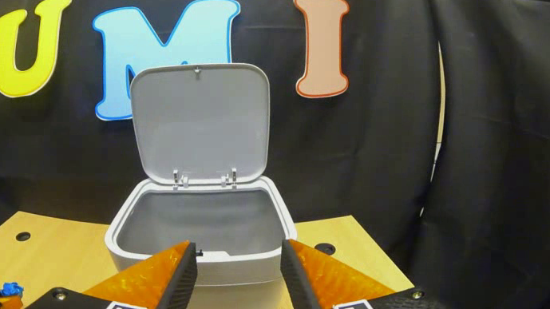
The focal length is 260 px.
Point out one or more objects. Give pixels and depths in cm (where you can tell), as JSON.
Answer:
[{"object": "bin", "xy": [235, 300], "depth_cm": 24.5}, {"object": "booth wall", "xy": [482, 81]}]

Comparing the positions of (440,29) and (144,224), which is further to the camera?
(440,29)

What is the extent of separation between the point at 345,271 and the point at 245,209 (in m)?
0.32

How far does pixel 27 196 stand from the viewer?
1.648 feet

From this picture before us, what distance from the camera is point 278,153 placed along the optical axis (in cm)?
64.2

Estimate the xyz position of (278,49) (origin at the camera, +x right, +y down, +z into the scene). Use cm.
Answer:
(1.6, -27.1, 54.4)

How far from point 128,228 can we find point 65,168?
1.459ft

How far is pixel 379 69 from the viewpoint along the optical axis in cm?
62.3

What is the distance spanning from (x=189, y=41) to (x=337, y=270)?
541 mm

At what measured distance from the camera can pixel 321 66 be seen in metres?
0.58

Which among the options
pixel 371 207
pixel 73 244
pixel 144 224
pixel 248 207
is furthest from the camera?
pixel 371 207

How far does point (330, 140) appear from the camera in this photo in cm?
66.9

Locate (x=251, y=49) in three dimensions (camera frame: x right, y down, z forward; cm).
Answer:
(-4.6, -26.5, 52.7)

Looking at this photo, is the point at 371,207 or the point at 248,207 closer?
the point at 248,207

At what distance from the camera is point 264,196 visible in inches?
15.12

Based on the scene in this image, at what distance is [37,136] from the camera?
458 millimetres

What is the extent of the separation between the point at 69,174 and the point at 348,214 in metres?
0.83

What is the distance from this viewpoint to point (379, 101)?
65.3cm
